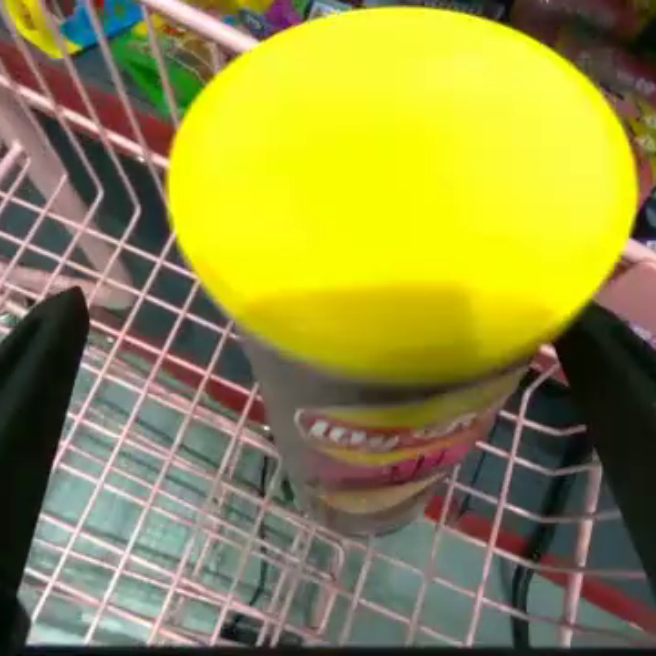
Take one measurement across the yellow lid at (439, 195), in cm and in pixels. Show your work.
Physical size ≈ 7.1 cm
Edge pixels: (168, 195), (636, 195)
Size in pixels = 636 − 168 = 468 px
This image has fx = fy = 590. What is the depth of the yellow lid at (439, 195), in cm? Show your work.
Depth = focal length × physical size ÷ size in pixels = 590 × 7.1 ÷ 468 = 9.0 cm
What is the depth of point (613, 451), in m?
0.106
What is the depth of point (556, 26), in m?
0.500
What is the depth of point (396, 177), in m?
0.088
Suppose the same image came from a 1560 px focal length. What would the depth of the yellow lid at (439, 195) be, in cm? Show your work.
Depth = focal length × physical size ÷ size in pixels = 1560 × 7.1 ÷ 468 = 23.7 cm
